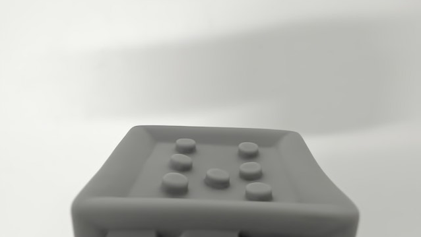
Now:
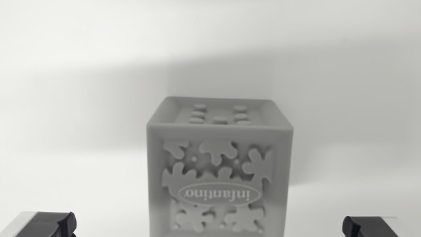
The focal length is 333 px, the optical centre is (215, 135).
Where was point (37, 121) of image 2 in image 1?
[25, 117]
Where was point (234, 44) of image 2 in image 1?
[176, 52]
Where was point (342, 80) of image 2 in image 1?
[263, 78]
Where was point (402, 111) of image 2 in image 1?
[311, 101]
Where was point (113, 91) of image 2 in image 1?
[83, 91]
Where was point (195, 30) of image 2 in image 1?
[145, 42]
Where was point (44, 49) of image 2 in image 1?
[28, 59]
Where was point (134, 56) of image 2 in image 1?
[98, 63]
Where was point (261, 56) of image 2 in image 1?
[198, 61]
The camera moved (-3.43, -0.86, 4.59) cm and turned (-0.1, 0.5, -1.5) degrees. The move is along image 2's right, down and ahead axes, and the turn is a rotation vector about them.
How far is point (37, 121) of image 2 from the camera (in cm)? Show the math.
Match in image 1: (25, 117)
Lens distortion: small
Without the rotation = (25, 117) rotated by (0.1, -0.5, 1.5) degrees = (22, 111)
Disparity in x = 22 − 37 = -15 px
Pixels from centre = 22 − 215 = -193 px
Depth = (focal length × move right − pixels from centre × move ahead) ÷ disparity = (333 × (-3.43) − (-193) × 4.59) ÷ (-15) = (-1142.19 − (-885.87)) ÷ (-15) = -256.32 ÷ (-15) = 17.1 cm
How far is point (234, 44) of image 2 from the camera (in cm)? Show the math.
Match in image 1: (176, 52)
Lens distortion: small
Without the rotation = (176, 52) rotated by (0.1, -0.5, 1.5) degrees = (175, 50)
Disparity in x = 175 − 234 = -59 px
Pixels from centre = 175 − 215 = -40 px
Depth = (focal length × move right − pixels from centre × move ahead) ÷ disparity = (333 × (-3.43) − (-40) × 4.59) ÷ (-59) = (-1142.19 − (-183.6)) ÷ (-59) = -958.59 ÷ (-59) = 16.2 cm
